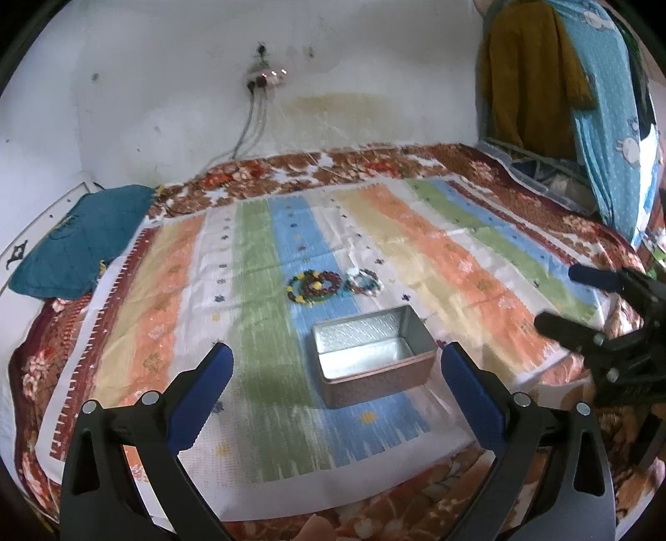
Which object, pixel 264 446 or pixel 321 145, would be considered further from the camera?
pixel 321 145

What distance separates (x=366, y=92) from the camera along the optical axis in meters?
0.947

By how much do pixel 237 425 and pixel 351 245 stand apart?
0.441m

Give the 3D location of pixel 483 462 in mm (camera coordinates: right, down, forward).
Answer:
(134, 172, 159)

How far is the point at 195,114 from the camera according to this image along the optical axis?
799 millimetres

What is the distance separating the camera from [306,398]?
0.976 ft

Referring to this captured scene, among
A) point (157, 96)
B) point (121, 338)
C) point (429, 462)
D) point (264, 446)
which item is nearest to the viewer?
point (429, 462)

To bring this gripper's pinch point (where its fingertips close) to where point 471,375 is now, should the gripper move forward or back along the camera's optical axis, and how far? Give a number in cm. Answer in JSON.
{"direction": "back", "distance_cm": 4.9}

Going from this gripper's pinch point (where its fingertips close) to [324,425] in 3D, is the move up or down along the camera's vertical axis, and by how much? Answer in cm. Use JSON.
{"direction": "down", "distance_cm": 14.5}

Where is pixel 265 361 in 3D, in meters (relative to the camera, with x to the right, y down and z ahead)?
(-0.103, 0.125, 0.342)

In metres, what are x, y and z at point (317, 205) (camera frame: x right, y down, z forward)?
(-0.060, -0.210, 0.761)

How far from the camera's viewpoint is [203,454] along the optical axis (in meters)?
0.219

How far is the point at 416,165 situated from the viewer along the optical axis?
39.99 inches

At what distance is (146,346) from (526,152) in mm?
1595

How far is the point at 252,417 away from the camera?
0.270m

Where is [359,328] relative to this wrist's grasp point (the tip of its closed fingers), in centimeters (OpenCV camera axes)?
(3.0, 4.0, 21.6)

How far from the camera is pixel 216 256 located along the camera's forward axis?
56.9 centimetres

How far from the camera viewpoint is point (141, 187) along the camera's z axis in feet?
2.571

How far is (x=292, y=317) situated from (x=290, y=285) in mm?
88

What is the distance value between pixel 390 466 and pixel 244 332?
11.50 inches

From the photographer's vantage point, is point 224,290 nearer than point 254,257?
Yes

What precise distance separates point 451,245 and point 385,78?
907 mm

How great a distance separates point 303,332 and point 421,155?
3.474ft

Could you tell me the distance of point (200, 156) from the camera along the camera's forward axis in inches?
35.93

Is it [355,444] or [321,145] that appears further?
[321,145]

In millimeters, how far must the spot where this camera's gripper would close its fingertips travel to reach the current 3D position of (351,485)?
197

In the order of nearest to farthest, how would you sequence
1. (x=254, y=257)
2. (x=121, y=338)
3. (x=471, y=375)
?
(x=471, y=375) → (x=121, y=338) → (x=254, y=257)
